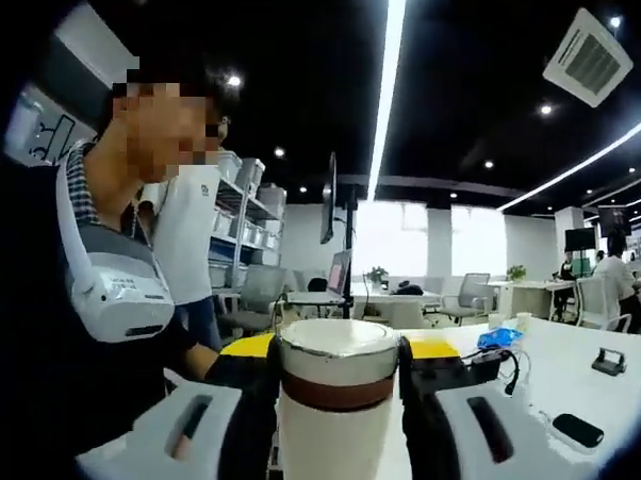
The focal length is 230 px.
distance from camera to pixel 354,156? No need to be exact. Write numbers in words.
Three hundred forty-nine centimetres.

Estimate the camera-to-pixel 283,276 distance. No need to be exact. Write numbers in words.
Two hundred fifteen centimetres.

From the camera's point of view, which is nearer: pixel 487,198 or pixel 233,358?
Pixel 233,358.

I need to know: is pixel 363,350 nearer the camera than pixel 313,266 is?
Yes.

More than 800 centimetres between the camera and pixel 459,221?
No.

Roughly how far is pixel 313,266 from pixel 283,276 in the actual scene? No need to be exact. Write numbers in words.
Two hundred forty-nine centimetres.

